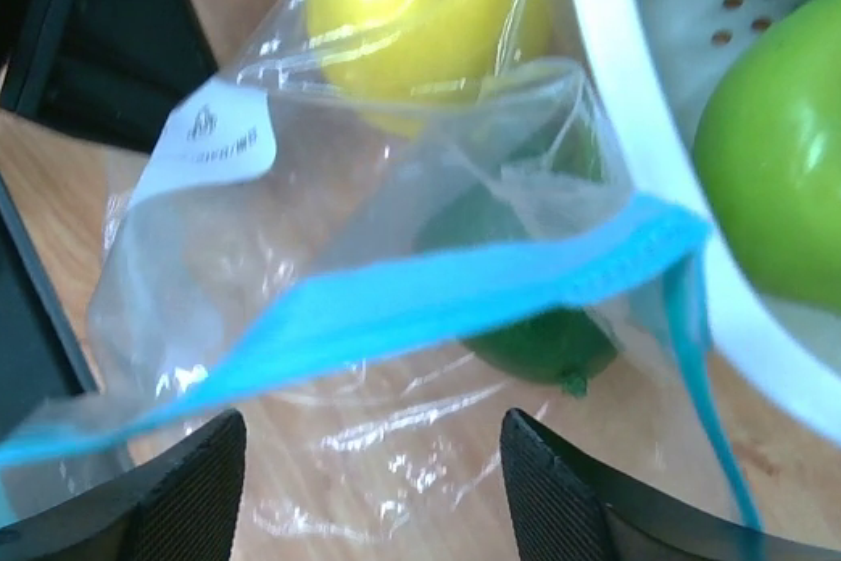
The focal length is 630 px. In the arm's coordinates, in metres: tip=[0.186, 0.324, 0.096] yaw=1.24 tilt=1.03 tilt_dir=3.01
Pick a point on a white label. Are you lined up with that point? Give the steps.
White label: at (218, 141)
Where the gripper would land if it went straight down: (447, 432)
Offset right in the picture ≈ -0.041 m
Offset up in the picture ≈ 0.076 m
Picture right, in the arm's axes = (cos(yaw), sin(yaw)) = (cos(1.24), sin(1.24)) = (0.325, 0.946)
Picture up, in the arm's axes = (-sin(yaw), cos(yaw)) = (-0.946, 0.325)
Move = offset right × picture right + offset up × picture up = -0.041 × (0.325, 0.946) + 0.076 × (-0.946, 0.325) = (-0.085, -0.014) m
Goal = tip + move = (0.186, 0.324) + (-0.085, -0.014) = (0.101, 0.310) m
Distance to move = √((-0.085)² + (-0.014)²) = 0.086 m
Lined up (within 0.02 m)? 0.086 ≥ 0.02, so no
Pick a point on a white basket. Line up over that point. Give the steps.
White basket: at (669, 4)
Where the gripper would land if it went straight down: (447, 432)
Offset right in the picture ≈ 0.082 m
Offset up in the picture ≈ 0.143 m
Picture right, in the arm's axes = (cos(yaw), sin(yaw)) = (cos(1.24), sin(1.24)) = (0.325, 0.946)
Picture up, in the arm's axes = (-sin(yaw), cos(yaw)) = (-0.946, 0.325)
Move = offset right × picture right + offset up × picture up = 0.082 × (0.325, 0.946) + 0.143 × (-0.946, 0.325) = (-0.109, 0.124) m
Goal = tip + move = (0.186, 0.324) + (-0.109, 0.124) = (0.077, 0.448) m
Distance to move = √((-0.109)² + 0.124²) = 0.165 m
Lined up already (within 0.02 m)? 0.165 ≥ 0.02, so no
